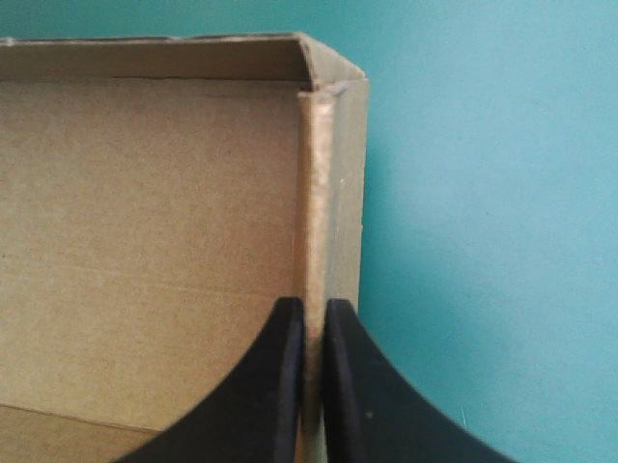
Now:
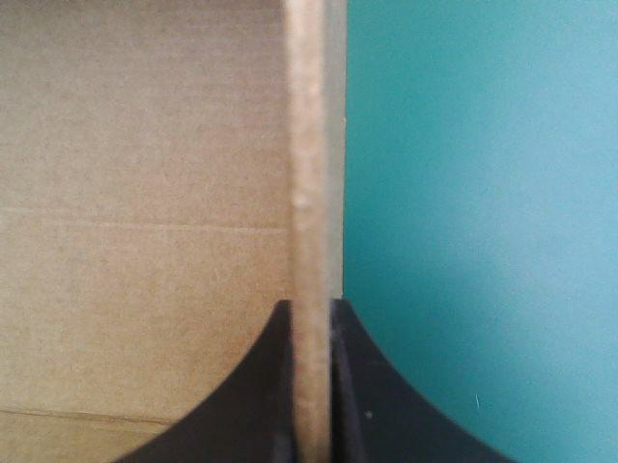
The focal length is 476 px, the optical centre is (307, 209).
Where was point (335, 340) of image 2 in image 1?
on the gripper
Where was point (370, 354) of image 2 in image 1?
on the gripper
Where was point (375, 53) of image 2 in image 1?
out of view
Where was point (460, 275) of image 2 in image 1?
[434, 211]
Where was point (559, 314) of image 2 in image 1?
[586, 269]
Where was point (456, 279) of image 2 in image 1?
[428, 217]
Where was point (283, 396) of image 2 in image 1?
on the gripper
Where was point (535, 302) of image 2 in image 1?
[550, 251]
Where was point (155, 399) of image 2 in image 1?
out of view
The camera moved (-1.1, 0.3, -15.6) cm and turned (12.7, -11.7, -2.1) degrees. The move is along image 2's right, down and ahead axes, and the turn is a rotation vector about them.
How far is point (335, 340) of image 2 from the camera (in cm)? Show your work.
Same point in image 1: it moves with the camera, so can't triangulate
Depth ≈ 9.6 cm
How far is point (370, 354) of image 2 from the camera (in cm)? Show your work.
Same point in image 1: it moves with the camera, so can't triangulate
Depth ≈ 9.2 cm
